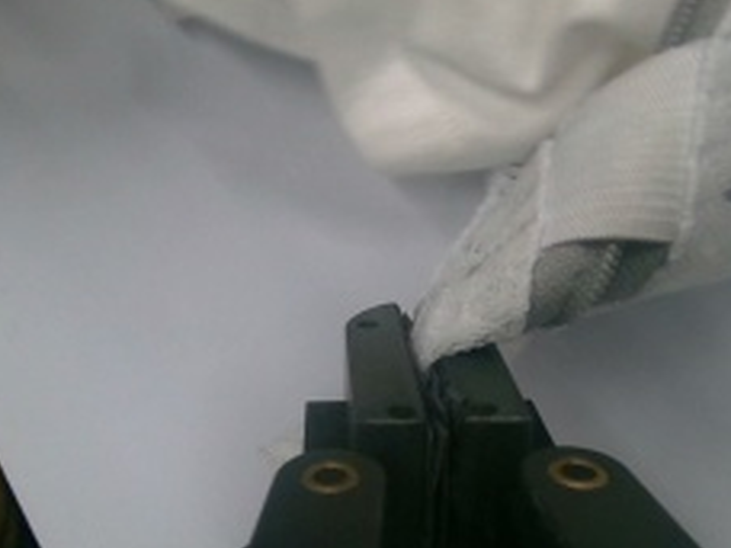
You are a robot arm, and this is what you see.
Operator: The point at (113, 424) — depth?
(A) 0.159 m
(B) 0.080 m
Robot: (A) 0.159 m
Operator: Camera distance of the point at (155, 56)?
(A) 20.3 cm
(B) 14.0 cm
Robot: (A) 20.3 cm
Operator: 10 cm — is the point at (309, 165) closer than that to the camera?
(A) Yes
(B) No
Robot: (B) No
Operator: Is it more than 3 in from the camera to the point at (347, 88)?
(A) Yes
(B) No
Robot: (A) Yes
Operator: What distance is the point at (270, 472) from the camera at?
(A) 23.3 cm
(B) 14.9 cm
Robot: (B) 14.9 cm
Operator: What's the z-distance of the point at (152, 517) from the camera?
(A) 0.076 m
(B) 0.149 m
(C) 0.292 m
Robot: (B) 0.149 m
